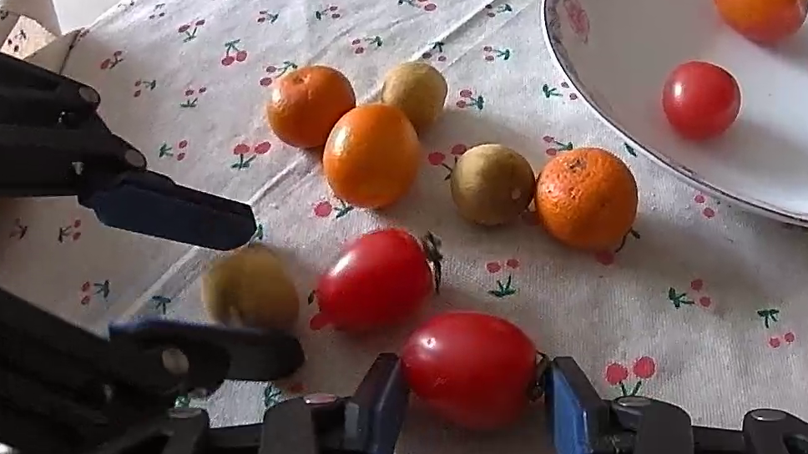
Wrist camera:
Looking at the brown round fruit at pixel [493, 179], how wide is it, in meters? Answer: around 0.026 meters
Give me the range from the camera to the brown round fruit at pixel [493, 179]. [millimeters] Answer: around 186 millimeters
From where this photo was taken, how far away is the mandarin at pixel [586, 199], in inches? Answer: around 7.0 inches
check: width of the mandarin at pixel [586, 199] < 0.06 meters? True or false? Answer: true
